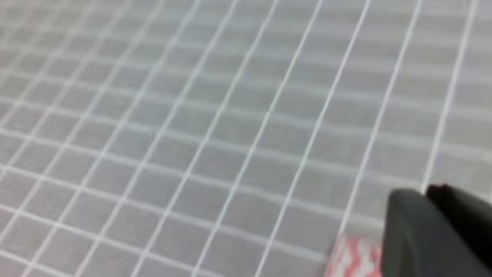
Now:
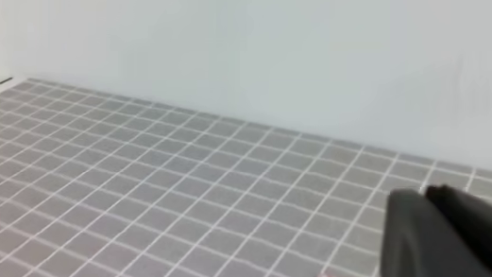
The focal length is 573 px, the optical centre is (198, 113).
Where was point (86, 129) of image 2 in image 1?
[2, 41]
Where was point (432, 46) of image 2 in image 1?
out of view
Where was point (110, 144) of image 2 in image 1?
[35, 60]
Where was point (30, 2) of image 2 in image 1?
out of view
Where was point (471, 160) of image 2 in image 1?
out of view
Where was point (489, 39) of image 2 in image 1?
out of view
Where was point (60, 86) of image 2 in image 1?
out of view
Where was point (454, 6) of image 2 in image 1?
out of view
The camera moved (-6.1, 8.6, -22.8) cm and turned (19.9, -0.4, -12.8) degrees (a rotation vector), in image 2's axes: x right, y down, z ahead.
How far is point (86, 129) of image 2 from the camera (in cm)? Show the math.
In image 1: (2, 41)
Lens distortion: small
Corrected for the turn = (2, 41) rotated by (-19.9, 0.4, 12.8) degrees = (4, 199)
Disparity in x = 4 - 86 = -82 px
Pixels from centre = 4 - 198 = -194 px
Depth = (focal length × move right - pixels from centre × move ahead) / disparity = (573 × (-6.1) - (-194) × (-22.8)) / (-82) = (-3495.3 - 4423.2) / (-82) = -7918.5 / (-82) = 96.6 cm
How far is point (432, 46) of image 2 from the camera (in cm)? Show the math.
In image 1: out of view, so can't triangulate
Estimated depth ≈ 71.5 cm
